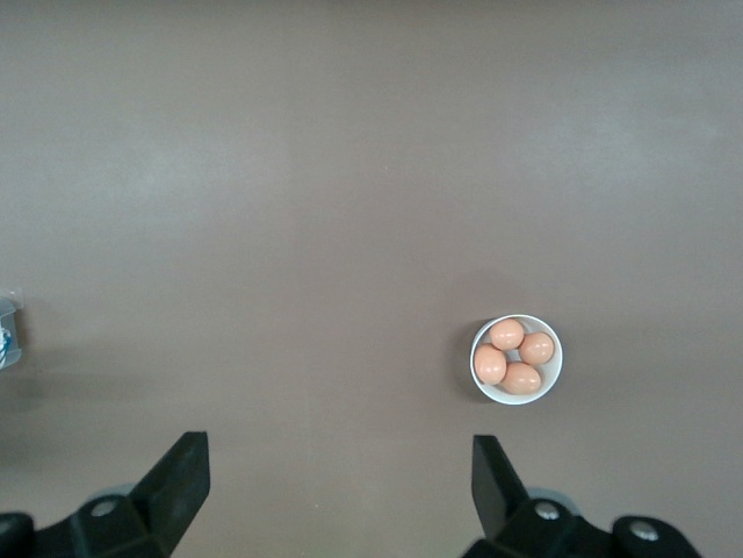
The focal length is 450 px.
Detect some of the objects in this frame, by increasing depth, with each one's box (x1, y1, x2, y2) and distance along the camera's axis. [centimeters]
- brown egg: [500, 362, 542, 395]; 56.1 cm
- brown egg: [489, 319, 525, 351]; 57.0 cm
- brown egg: [474, 344, 506, 385]; 57.1 cm
- brown egg: [519, 331, 555, 365]; 57.5 cm
- white bowl: [470, 314, 563, 405]; 58.6 cm
- clear plastic container: [0, 289, 22, 370]; 60.3 cm

